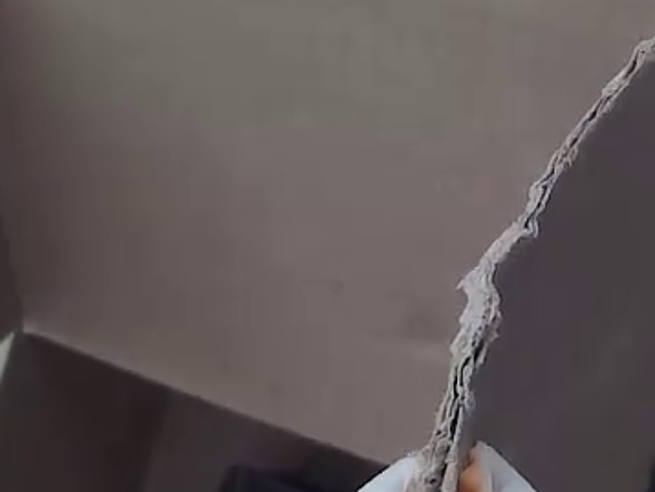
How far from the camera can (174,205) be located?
0.21m

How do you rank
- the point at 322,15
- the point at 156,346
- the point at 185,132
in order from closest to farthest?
the point at 322,15 → the point at 185,132 → the point at 156,346

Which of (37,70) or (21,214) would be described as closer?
(37,70)

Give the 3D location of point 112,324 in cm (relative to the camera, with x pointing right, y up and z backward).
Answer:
(-5.3, -1.9, -24.0)

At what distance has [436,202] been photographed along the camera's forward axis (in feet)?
0.61

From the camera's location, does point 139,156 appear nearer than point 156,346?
Yes

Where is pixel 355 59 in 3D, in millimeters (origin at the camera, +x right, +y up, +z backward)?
(5, 34, -180)

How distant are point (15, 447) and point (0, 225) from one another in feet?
0.21

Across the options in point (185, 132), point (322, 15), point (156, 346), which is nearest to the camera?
point (322, 15)

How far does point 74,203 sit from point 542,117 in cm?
11.3

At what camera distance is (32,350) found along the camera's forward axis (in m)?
0.26

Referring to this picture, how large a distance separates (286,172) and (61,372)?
114 millimetres

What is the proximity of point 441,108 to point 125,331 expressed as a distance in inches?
4.07

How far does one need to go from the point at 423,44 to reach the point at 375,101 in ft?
0.05

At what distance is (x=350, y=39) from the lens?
0.585 ft

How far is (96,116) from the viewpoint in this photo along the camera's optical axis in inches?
8.37

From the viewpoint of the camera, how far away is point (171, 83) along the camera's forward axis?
0.656 feet

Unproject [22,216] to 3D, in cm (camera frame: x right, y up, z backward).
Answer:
(-7.6, 0.8, -23.8)

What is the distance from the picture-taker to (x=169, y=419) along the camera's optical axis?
330 millimetres

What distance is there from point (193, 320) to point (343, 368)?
0.04 meters

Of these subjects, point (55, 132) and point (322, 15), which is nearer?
point (322, 15)

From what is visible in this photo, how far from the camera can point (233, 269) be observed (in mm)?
215

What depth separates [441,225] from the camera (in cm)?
18.8
